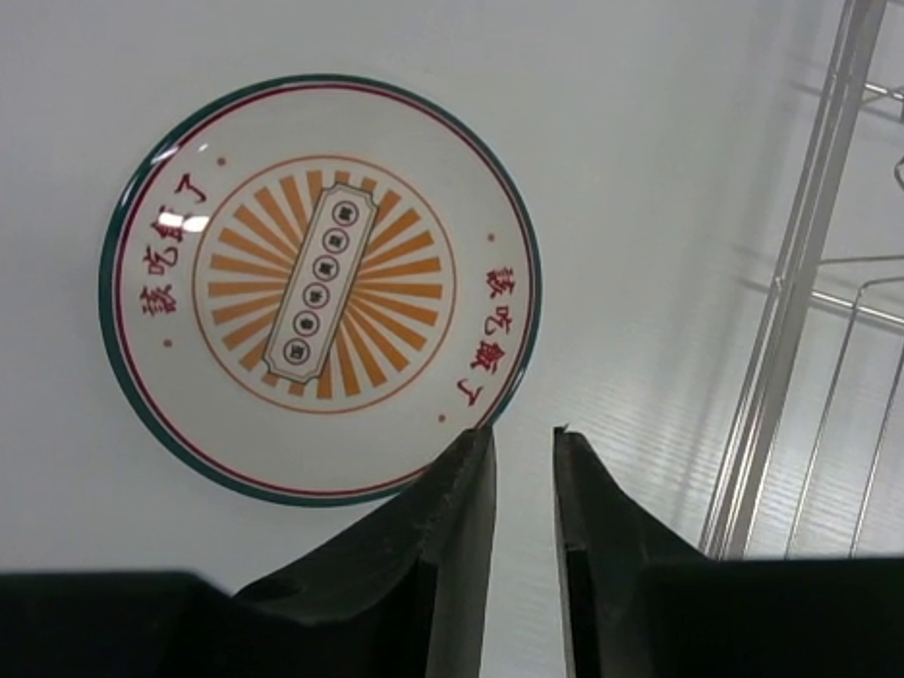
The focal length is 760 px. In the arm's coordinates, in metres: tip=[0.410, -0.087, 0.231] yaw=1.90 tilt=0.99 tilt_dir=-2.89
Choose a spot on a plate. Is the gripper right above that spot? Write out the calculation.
Plate: at (321, 298)
Where the gripper would land: (486, 442)
Offset right in the image ≈ -0.079 m
Offset up in the image ≈ 0.068 m
Image right, in the arm's axes = (cos(yaw), sin(yaw)) = (cos(1.90), sin(1.90)) = (-0.323, 0.946)
Image up, in the arm's axes = (-sin(yaw), cos(yaw)) = (-0.946, -0.323)
Move = offset right × image right + offset up × image up = -0.079 × (-0.323, 0.946) + 0.068 × (-0.946, -0.323) = (-0.039, -0.097) m
Target = tip + move = (0.410, -0.087) + (-0.039, -0.097) = (0.371, -0.184) m
Distance to move = √((-0.039)² + (-0.097)²) = 0.105 m
Lined up (within 0.02 m)? 0.105 ≥ 0.02, so no
